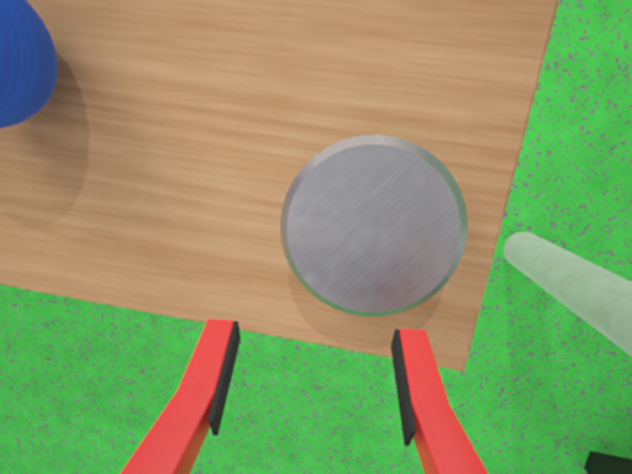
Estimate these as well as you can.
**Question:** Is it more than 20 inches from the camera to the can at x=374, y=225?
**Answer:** No

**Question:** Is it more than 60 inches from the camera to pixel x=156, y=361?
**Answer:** No

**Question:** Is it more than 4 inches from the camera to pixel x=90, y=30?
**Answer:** Yes

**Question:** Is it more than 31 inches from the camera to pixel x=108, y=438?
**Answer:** Yes

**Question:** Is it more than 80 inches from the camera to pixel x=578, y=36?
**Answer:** No

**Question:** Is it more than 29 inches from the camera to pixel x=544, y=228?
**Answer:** Yes

